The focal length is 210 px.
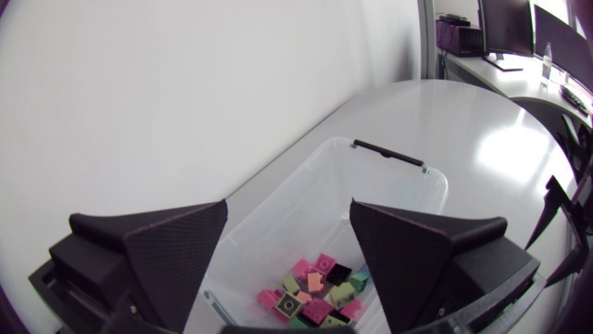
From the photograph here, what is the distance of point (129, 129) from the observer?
1.069ft

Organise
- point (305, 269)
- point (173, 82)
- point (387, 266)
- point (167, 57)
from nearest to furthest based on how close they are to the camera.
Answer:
point (387, 266), point (305, 269), point (167, 57), point (173, 82)

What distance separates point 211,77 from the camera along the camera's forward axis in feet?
1.353

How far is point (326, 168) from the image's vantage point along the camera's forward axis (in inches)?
12.51

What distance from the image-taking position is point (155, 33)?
0.296 meters

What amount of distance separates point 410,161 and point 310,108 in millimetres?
448

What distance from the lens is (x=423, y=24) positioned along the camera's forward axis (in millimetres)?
612

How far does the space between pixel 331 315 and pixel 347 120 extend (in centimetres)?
55.6

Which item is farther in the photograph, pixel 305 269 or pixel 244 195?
pixel 244 195

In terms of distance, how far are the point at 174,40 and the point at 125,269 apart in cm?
42.5

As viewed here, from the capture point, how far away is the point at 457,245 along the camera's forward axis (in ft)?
0.118

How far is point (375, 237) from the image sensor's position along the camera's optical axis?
7.8 centimetres

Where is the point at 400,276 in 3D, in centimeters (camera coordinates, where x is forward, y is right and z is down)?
(5.8, 4.1, 4.5)

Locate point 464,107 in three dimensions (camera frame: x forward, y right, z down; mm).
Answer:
(535, 625, -156)

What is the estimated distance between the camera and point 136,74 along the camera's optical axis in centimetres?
30.2

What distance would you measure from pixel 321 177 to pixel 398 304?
259 mm

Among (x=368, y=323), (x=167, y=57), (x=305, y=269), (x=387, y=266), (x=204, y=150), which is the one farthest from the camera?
(x=204, y=150)

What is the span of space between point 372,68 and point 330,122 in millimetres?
390

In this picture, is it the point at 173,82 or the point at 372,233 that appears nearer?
the point at 372,233

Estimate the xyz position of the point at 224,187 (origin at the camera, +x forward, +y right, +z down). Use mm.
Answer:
(529, -166, 96)

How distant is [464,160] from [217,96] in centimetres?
62.3

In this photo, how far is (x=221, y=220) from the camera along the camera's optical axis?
9.8 cm

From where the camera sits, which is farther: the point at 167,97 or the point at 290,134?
the point at 290,134
